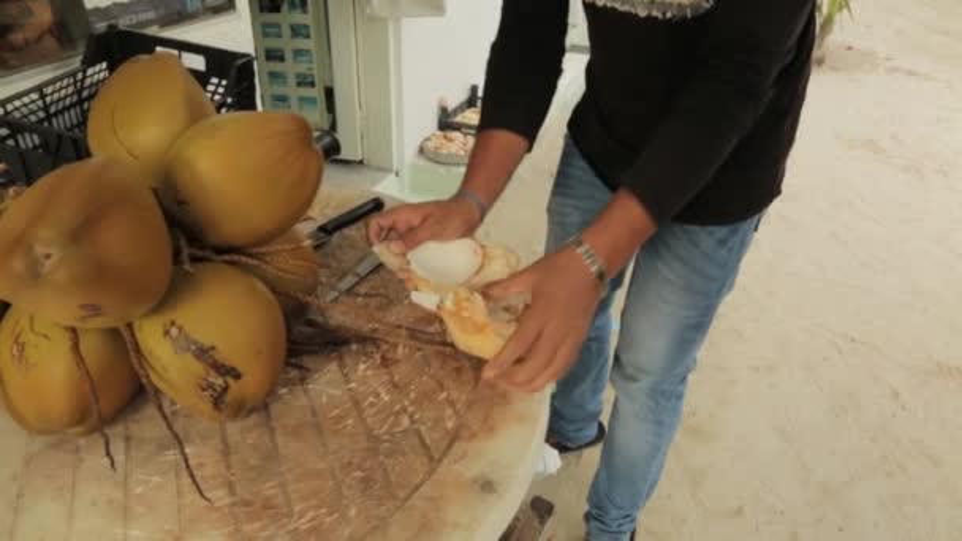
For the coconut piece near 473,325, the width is 60 mm.
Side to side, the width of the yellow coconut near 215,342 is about 170 mm.
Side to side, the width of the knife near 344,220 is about 24 mm.
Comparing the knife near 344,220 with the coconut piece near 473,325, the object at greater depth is the knife.
